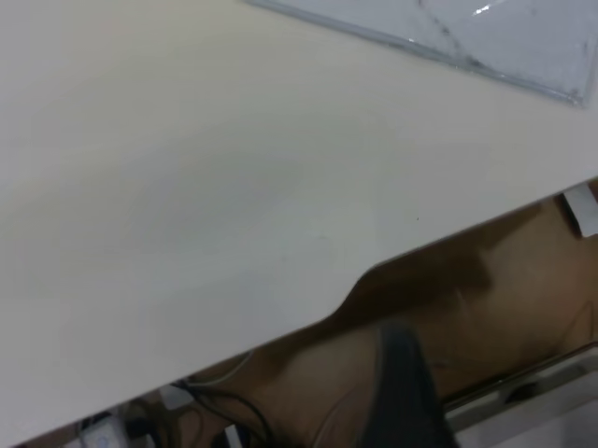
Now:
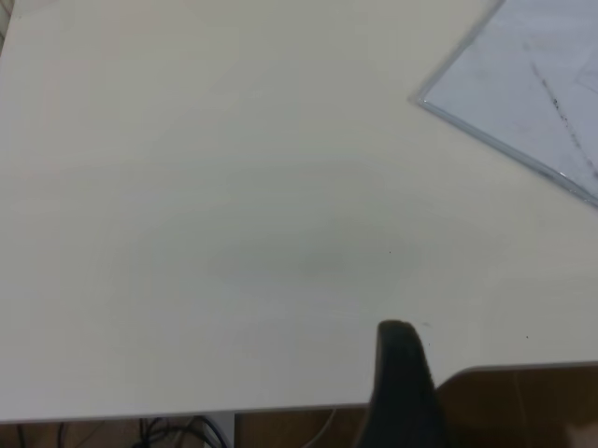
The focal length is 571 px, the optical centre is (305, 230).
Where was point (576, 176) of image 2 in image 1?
[425, 39]
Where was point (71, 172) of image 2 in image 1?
out of view
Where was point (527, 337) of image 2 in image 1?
[418, 219]
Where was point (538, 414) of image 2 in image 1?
[449, 248]
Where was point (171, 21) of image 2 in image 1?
out of view
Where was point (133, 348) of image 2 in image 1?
[30, 365]
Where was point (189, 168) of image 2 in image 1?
[16, 149]
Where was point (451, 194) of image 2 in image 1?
[310, 95]
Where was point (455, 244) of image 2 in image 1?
[328, 147]
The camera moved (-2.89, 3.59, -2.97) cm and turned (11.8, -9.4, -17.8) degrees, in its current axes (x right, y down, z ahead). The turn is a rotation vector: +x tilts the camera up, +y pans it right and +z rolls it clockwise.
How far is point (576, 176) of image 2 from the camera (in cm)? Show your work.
Match in image 1: (425, 39)
Lens distortion: small
With the camera's turn undone = (425, 39) rotated by (-11.8, 9.4, 17.8) degrees = (556, 215)
Shift in y = 215 - 176 = 39 px
Pixels from centre = 215 - 230 = -15 px
Depth = (focal length * move down - pixels from centre * move ahead) / shift = (571 * 3.59 - (-15) * (-2.97)) / 39 = (2049.89 - 44.55) / 39 = 2005.34 / 39 = 51.4 cm
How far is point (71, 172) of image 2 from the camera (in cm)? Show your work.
Match in image 1: out of view, so can't triangulate
Depth ≈ 53.8 cm
